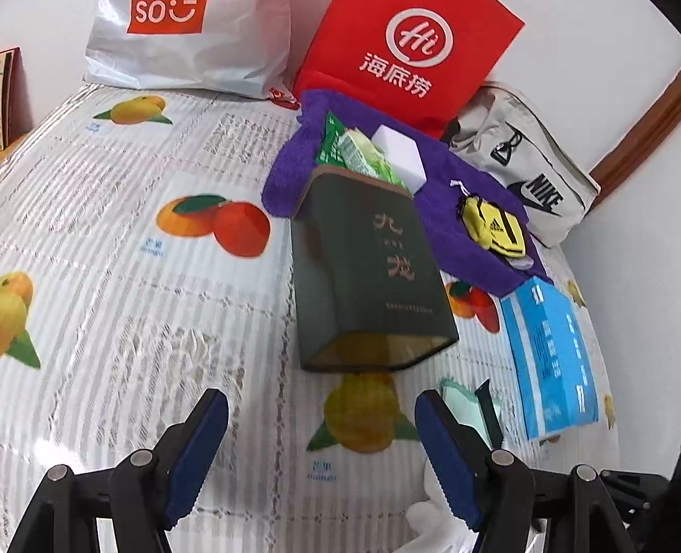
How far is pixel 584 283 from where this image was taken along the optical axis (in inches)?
24.80

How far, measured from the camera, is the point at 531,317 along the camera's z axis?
277 mm

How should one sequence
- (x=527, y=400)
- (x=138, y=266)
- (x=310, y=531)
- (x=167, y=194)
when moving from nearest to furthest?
1. (x=310, y=531)
2. (x=138, y=266)
3. (x=167, y=194)
4. (x=527, y=400)

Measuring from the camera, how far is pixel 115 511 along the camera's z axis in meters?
0.041

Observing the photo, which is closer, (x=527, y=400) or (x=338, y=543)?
(x=338, y=543)

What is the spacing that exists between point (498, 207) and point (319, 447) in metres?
0.380

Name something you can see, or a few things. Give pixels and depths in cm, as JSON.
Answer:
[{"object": "tablecloth", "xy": [95, 263], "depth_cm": 15.4}, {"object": "dark green tin", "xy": [368, 268], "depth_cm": 16.2}]

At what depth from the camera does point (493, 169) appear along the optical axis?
436mm

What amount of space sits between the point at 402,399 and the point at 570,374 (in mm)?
171

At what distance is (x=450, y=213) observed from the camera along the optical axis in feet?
1.200

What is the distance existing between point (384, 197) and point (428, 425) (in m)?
0.150

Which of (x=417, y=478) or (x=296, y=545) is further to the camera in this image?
(x=417, y=478)

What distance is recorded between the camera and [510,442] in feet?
0.726

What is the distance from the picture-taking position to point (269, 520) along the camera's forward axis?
0.122 metres

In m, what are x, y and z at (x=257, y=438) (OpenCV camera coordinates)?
(-0.043, 0.084, 0.146)

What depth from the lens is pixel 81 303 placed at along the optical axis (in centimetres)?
13.8

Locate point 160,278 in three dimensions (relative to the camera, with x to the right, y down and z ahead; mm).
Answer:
(-110, -1, 171)

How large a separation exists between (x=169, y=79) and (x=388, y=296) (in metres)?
0.330
